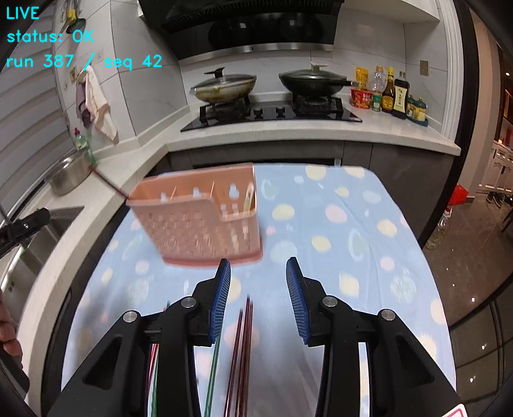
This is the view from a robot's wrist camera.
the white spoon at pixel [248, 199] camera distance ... 295 mm
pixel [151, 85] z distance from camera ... 698 mm
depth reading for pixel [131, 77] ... 546 mm
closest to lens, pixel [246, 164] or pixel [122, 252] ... Pixel [122, 252]
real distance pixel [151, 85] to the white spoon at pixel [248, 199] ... 873 mm
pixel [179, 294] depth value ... 280 mm
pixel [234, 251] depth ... 301 mm
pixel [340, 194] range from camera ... 414 mm
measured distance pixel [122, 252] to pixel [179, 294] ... 184 mm
